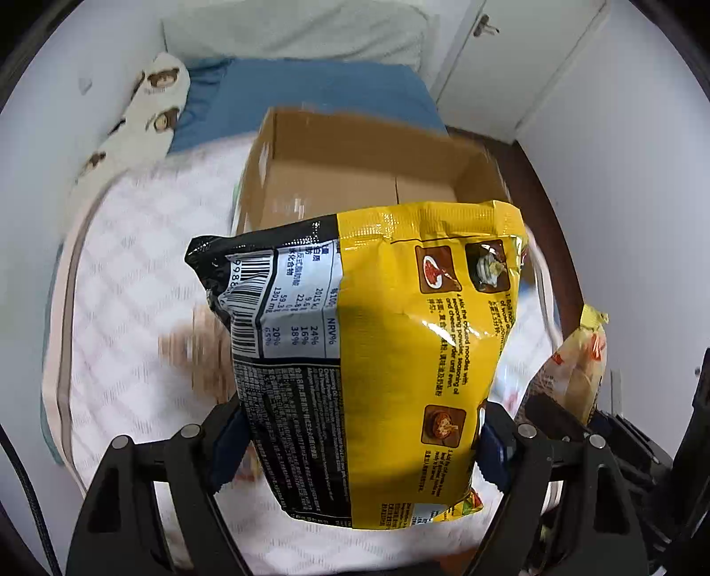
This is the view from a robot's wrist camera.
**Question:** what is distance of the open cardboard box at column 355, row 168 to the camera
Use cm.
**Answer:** roughly 38.6 centimeters

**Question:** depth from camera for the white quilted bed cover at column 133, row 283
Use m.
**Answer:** roughly 0.255 meters

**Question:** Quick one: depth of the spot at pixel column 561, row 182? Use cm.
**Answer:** roughly 155.7 centimeters

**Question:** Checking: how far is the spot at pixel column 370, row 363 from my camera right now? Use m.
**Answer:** roughly 0.081 meters

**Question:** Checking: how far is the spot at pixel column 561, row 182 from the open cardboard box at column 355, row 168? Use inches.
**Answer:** roughly 83.5 inches

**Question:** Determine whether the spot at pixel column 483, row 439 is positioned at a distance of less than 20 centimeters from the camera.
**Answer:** yes

